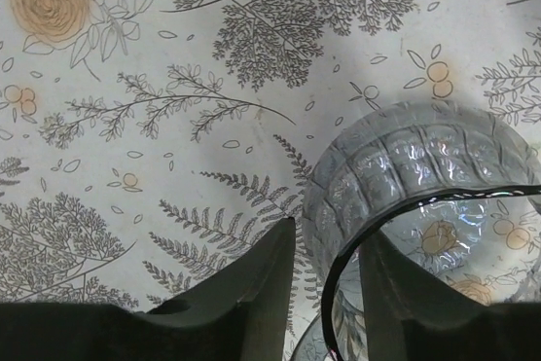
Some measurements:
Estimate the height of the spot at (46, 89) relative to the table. ~0 mm.
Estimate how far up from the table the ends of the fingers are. ~60 mm.
